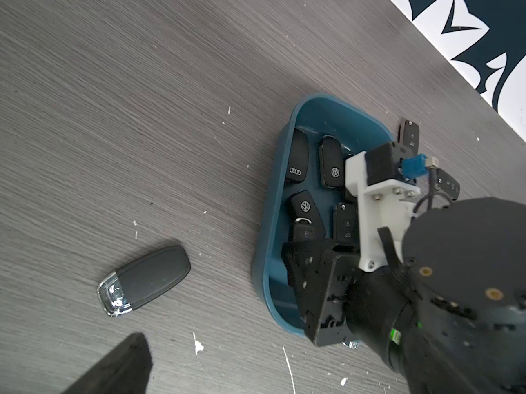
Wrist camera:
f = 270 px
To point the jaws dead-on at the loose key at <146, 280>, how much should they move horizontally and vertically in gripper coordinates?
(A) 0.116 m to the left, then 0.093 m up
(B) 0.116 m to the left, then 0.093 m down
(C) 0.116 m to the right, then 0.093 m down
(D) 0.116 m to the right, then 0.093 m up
(B)
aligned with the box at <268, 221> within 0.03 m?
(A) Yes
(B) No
(B)
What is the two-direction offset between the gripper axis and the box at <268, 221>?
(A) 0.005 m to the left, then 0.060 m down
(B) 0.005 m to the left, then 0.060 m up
(A)
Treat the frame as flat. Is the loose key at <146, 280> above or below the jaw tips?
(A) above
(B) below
(A)
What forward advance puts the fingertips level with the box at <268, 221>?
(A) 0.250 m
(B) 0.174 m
(B)
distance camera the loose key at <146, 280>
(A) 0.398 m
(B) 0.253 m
(B)
